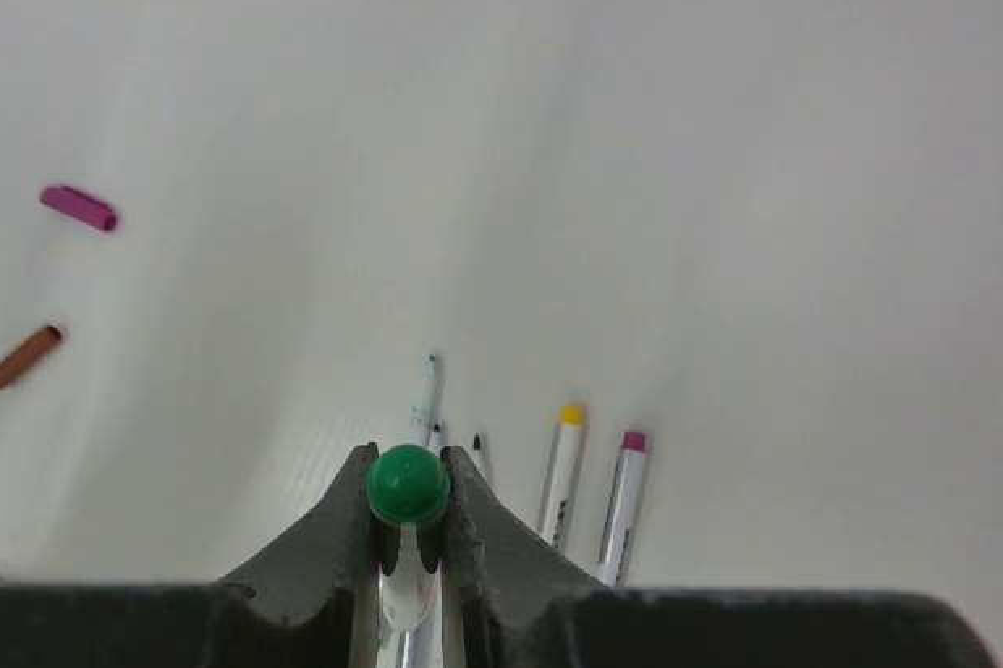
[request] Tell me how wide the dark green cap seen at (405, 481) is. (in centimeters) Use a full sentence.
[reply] The width of the dark green cap seen at (405, 481) is 1.3 cm.
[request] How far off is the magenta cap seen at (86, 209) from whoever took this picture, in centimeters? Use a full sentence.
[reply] The depth of the magenta cap seen at (86, 209) is 34.9 cm.
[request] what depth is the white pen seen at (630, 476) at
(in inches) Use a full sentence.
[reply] The range from the camera to the white pen seen at (630, 476) is 11.0 in.
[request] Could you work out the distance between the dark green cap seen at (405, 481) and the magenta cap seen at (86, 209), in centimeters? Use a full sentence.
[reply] Measured in 3D, the distance from the dark green cap seen at (405, 481) to the magenta cap seen at (86, 209) is 30.9 cm.
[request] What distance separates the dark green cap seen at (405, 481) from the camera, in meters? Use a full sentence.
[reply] The dark green cap seen at (405, 481) lies at roughly 0.108 m from the camera.
